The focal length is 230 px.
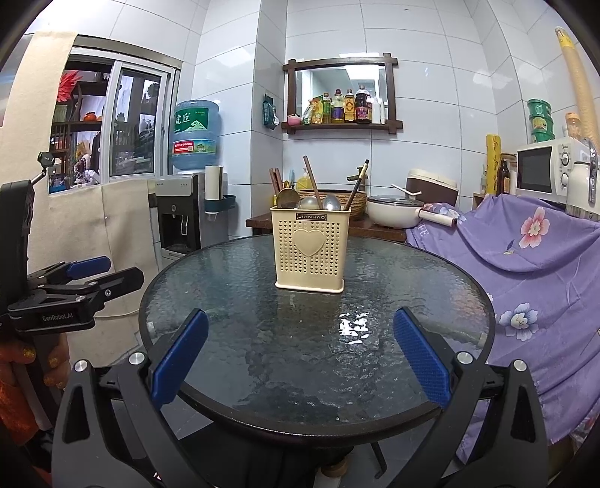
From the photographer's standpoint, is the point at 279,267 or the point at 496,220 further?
the point at 496,220

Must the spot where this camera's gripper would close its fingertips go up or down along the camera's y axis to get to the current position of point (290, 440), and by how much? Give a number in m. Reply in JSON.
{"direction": "down", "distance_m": 0.145}

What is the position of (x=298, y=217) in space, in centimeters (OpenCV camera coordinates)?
(-0.2, -4.3, 40.2)

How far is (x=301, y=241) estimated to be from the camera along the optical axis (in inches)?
16.30

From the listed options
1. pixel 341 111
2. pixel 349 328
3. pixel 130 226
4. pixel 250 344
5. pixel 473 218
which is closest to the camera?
pixel 250 344

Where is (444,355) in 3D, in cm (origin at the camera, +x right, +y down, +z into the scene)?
(5.8, 4.5, 7.0)

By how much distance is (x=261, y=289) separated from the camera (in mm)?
447

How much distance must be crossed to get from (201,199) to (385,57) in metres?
1.420

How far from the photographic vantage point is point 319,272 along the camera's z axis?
0.427 metres

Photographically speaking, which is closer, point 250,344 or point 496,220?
point 250,344

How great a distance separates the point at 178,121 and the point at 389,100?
4.015 ft

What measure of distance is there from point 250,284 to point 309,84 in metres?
1.461

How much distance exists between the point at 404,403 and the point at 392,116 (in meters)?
1.431

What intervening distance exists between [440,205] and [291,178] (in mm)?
941

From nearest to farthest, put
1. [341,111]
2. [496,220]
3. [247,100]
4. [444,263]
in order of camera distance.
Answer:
[444,263]
[496,220]
[247,100]
[341,111]

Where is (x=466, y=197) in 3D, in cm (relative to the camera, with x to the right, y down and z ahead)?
(104.8, -28.3, 115.3)

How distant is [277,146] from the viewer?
141.6 centimetres

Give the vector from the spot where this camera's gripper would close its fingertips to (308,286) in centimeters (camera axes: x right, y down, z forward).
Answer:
(1.7, 4.9, 31.1)

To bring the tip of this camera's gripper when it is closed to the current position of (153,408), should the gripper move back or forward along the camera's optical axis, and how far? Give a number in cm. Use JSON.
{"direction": "back", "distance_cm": 8.4}

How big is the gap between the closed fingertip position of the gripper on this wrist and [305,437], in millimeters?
141

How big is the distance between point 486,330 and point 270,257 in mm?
539

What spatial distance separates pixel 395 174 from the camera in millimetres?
1294

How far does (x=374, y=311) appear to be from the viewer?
36.5 centimetres

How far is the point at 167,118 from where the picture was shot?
43.32 inches

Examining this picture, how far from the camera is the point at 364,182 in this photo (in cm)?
130.0

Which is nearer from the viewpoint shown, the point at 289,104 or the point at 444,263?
the point at 444,263

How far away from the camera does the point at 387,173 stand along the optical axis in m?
1.311
